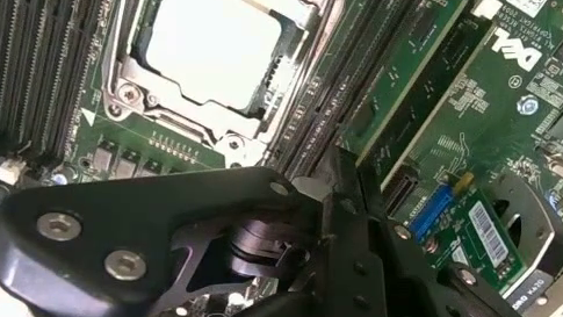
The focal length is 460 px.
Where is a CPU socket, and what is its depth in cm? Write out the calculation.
Pixel: (226, 20)
Endpoints: (113, 22), (317, 60)
Span in pixels = √((317 - 113)² + (60 - 22)²) = 208 px
Real span ≈ 7.8 cm
Depth = focal length · real span / span in pixels = 460 · 7.8 / 208 = 17.2 cm
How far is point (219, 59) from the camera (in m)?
0.174
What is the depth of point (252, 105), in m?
0.184
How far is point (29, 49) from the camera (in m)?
0.179
